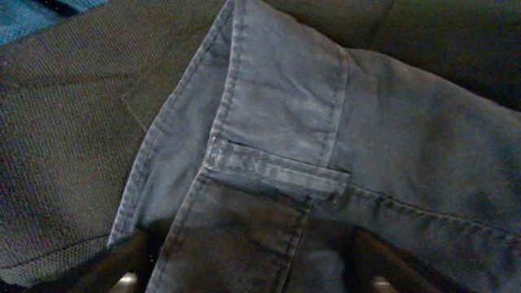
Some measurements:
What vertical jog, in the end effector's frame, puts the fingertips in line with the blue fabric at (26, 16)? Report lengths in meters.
0.074 meters up
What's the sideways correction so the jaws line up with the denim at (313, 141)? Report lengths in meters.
0.020 meters right
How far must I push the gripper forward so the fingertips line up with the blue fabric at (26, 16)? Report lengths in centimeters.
roughly 3.7 centimeters
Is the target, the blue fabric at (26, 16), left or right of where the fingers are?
left
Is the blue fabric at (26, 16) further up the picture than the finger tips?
yes
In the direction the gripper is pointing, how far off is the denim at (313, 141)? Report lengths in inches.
roughly 0.5 inches
